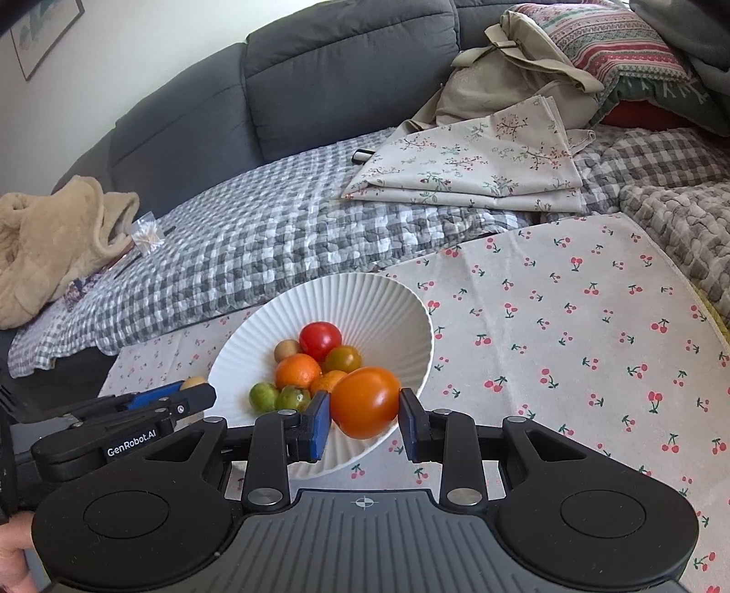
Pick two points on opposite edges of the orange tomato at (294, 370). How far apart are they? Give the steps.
Physical size ≈ 4.0 cm
Opposite edges: (275, 371), (321, 370)
Size in pixels = √((321 − 275)² + (371 − 370)²) = 46 px
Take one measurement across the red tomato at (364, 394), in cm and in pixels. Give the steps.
Physical size ≈ 2.9 cm
Opposite edges: (360, 438), (368, 367)
Size in pixels = √((368 − 360)² + (438 − 367)²) = 71 px
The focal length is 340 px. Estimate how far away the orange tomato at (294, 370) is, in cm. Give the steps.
Depth = focal length × physical size ÷ size in pixels = 340 × 4.0 ÷ 46 = 29.6 cm
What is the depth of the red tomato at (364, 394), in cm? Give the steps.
Depth = focal length × physical size ÷ size in pixels = 340 × 2.9 ÷ 71 = 13.9 cm
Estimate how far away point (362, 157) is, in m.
0.564
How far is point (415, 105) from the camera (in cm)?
66.0
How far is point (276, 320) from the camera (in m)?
0.349
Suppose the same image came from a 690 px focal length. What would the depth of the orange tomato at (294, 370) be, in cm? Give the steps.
Depth = focal length × physical size ÷ size in pixels = 690 × 4.0 ÷ 46 = 60.0 cm
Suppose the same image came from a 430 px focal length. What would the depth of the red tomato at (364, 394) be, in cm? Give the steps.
Depth = focal length × physical size ÷ size in pixels = 430 × 2.9 ÷ 71 = 17.6 cm
